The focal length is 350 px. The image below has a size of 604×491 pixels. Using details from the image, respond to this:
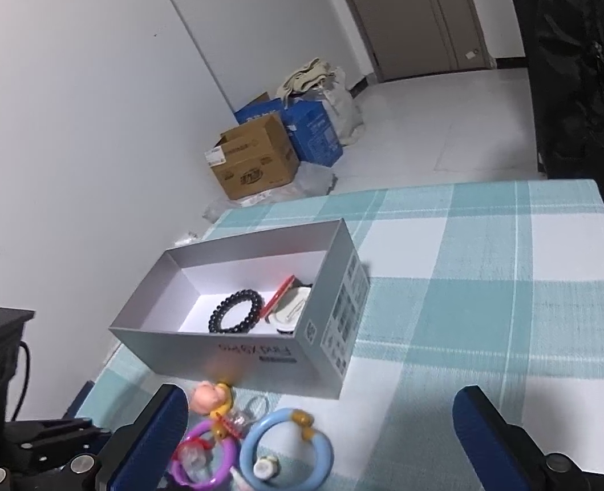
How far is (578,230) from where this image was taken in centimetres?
20.5

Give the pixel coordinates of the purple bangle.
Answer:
[203, 462]

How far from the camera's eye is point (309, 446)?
175 millimetres

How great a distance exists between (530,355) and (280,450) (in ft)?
0.51

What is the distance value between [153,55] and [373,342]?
128.0cm

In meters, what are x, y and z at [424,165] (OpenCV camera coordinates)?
(0.446, -0.305, 1.225)

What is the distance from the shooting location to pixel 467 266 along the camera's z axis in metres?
0.23

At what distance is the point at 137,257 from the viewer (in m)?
1.08

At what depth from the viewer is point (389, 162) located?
1336 mm

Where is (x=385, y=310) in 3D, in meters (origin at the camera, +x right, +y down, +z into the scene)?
(0.057, 0.044, 0.234)

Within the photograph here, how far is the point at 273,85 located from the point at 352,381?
166.0cm

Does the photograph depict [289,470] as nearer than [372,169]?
Yes

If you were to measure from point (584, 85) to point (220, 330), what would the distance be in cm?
46.5

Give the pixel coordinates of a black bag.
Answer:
[592,41]

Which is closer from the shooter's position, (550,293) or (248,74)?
(550,293)

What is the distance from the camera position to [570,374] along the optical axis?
0.14 metres

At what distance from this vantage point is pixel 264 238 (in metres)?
0.26

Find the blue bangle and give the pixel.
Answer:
(286, 455)

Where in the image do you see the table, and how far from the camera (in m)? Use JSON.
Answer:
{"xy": [511, 293], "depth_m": 0.196}

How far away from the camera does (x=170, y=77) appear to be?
3.729 ft

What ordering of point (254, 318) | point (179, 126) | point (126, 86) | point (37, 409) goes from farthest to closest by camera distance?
point (179, 126)
point (126, 86)
point (37, 409)
point (254, 318)
